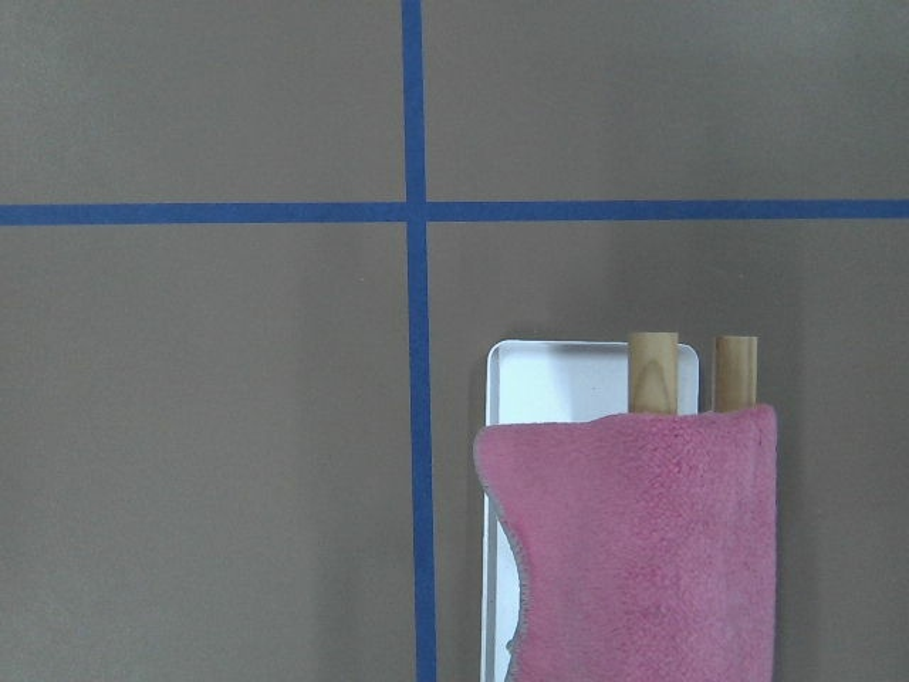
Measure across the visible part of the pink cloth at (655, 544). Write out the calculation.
Real size ≈ 9.2 cm
Opposite edges: (512, 544), (774, 544)
Size in pixels = 774 − 512 = 262 px
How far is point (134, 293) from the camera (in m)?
0.325
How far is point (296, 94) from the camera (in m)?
0.331
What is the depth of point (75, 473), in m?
0.322
